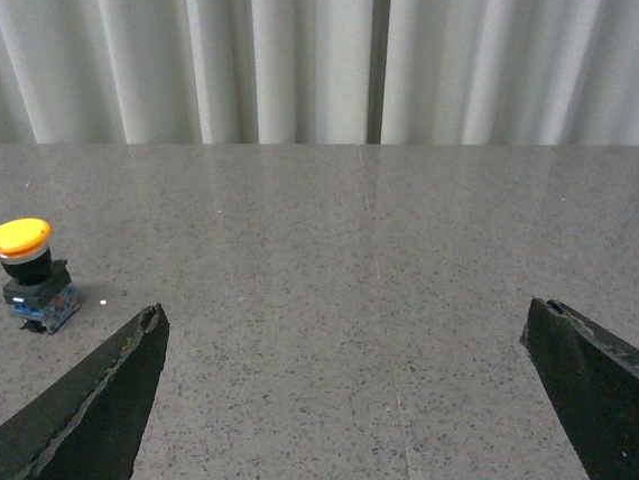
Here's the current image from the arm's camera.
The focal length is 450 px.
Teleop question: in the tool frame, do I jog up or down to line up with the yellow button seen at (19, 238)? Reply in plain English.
In the gripper frame, the vertical direction toward the yellow button seen at (19, 238) is down.
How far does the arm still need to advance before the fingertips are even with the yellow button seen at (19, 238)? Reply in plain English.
The forward distance from the fingertips along the tool axis to the yellow button seen at (19, 238) is 161 mm.
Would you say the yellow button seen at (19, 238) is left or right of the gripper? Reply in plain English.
With the gripper as reference, the yellow button seen at (19, 238) sits to the left.
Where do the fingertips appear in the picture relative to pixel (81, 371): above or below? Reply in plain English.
In the picture, the fingertips are above pixel (81, 371).
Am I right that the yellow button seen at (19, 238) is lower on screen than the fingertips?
No.
